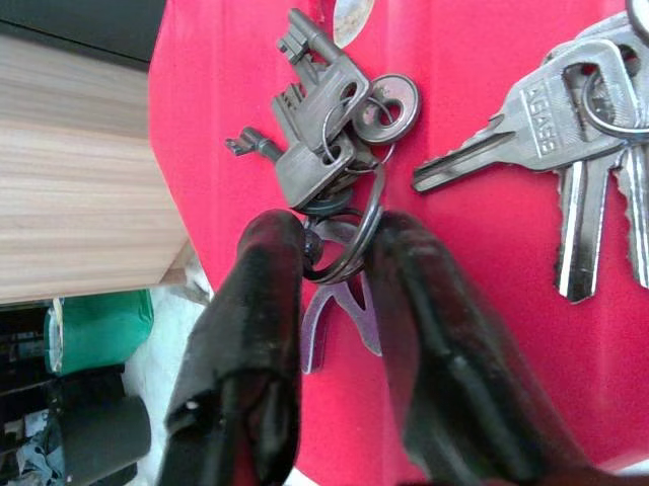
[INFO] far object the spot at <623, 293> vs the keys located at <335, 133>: keys located at <335, 133>
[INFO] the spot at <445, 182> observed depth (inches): 3.7
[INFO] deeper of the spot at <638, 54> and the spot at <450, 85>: spot at <450, 85>
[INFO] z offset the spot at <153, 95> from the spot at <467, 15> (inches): 6.0
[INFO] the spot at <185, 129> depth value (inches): 8.4
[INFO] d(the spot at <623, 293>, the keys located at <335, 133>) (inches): 3.0
